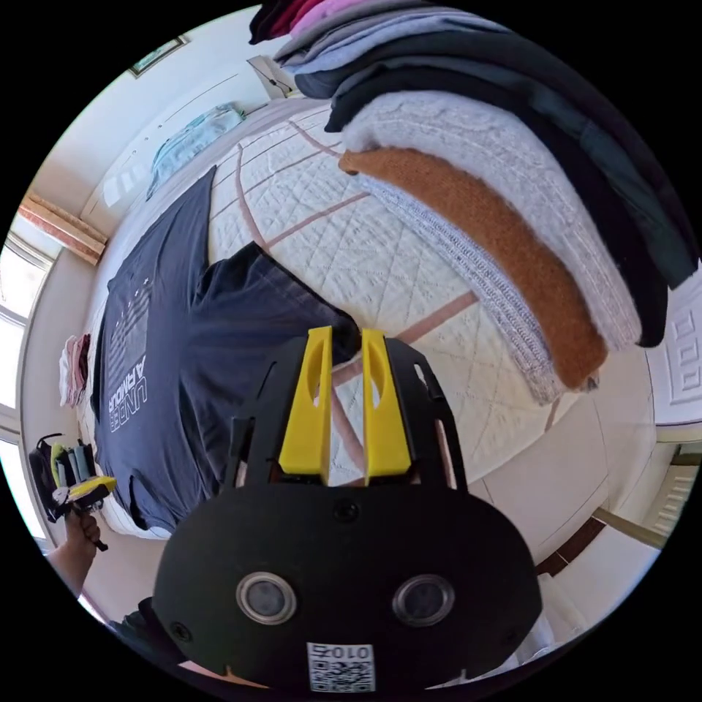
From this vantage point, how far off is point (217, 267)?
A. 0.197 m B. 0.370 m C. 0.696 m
A. 0.197 m
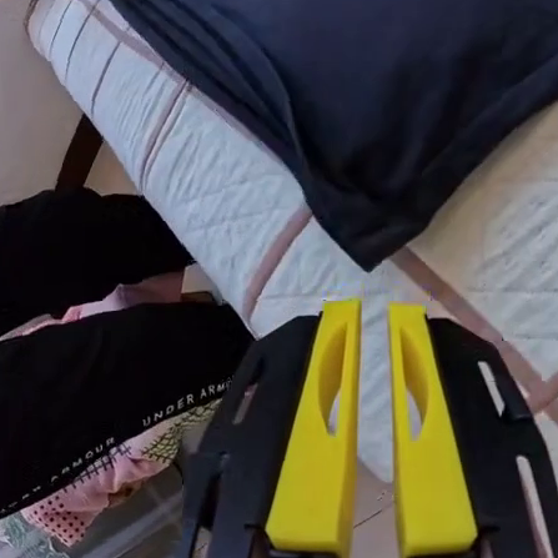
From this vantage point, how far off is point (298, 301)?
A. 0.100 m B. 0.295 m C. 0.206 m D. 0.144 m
C. 0.206 m
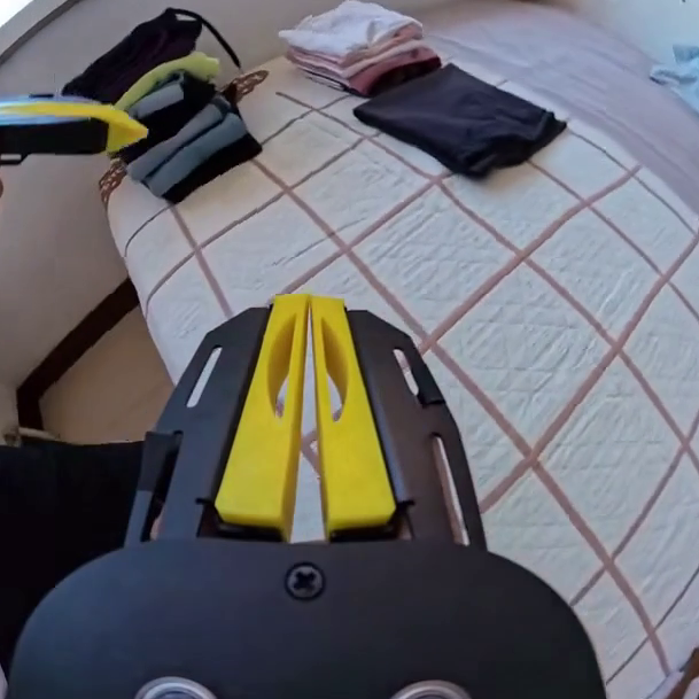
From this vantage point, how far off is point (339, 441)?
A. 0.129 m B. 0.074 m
B. 0.074 m
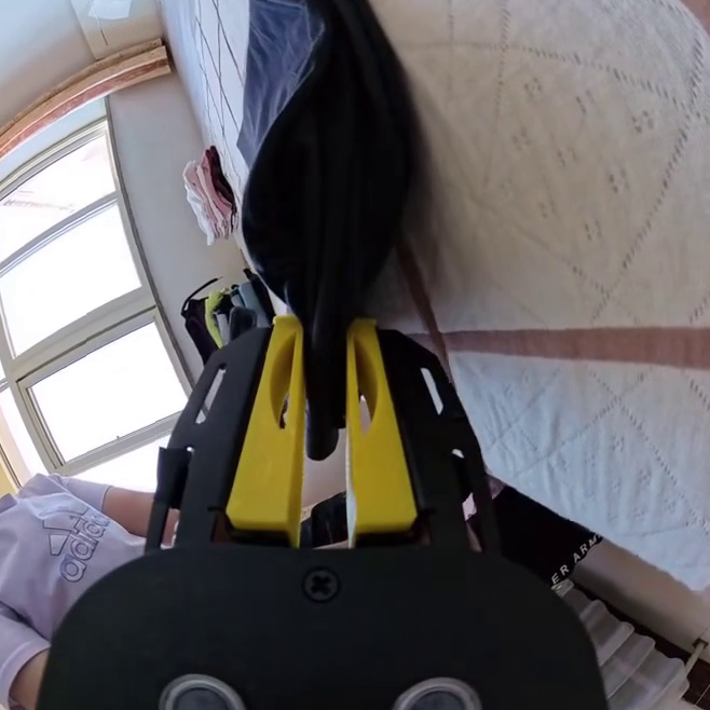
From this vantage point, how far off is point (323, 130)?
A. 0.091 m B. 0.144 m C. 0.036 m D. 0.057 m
A. 0.091 m
